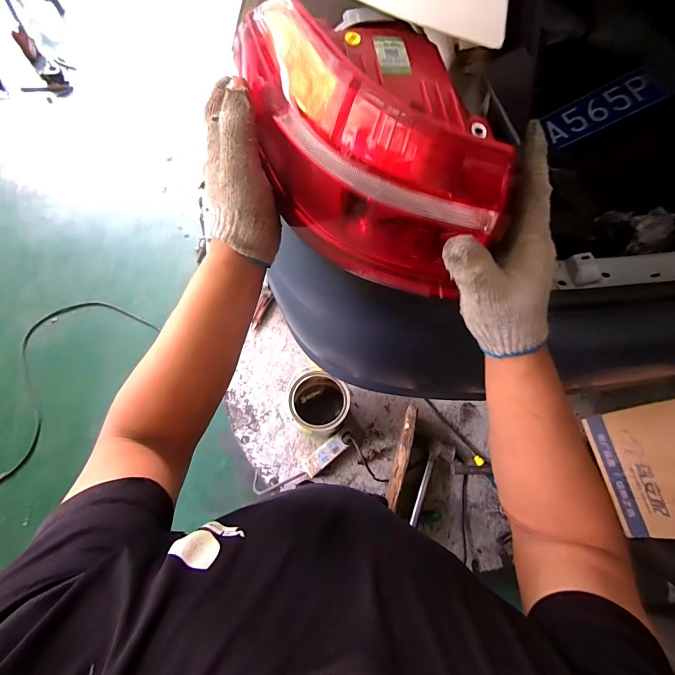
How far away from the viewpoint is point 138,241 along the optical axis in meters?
1.908

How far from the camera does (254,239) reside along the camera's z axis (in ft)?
1.052

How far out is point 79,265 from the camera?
1803 mm

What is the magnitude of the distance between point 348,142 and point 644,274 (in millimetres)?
517

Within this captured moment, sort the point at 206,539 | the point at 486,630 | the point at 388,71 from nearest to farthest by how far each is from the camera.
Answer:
the point at 388,71
the point at 486,630
the point at 206,539

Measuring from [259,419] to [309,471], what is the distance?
21.8 centimetres

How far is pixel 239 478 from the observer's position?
1.506 m

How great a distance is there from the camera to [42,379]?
1.682m

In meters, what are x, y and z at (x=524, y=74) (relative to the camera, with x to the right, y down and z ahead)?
(0.124, -0.173, 0.237)

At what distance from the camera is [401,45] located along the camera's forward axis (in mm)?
227

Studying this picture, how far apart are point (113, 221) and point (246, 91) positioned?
202.8 centimetres

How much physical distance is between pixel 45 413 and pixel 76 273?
689 millimetres

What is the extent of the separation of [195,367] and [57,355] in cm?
181.6

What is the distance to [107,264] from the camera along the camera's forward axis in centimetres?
183.5

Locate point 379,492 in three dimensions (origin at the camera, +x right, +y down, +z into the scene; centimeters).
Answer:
(11.5, 42.6, 99.0)

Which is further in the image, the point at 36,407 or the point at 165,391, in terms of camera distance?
the point at 36,407

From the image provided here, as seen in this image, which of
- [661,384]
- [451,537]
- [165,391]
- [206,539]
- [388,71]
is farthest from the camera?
[661,384]

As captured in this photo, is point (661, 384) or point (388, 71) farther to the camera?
point (661, 384)

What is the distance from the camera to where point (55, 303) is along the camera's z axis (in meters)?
1.723

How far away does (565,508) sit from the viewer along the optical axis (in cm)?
33.6

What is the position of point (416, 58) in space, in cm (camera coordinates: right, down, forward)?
(4.9, -17.5, 22.5)

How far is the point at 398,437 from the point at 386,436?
35mm

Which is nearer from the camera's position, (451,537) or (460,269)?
(460,269)
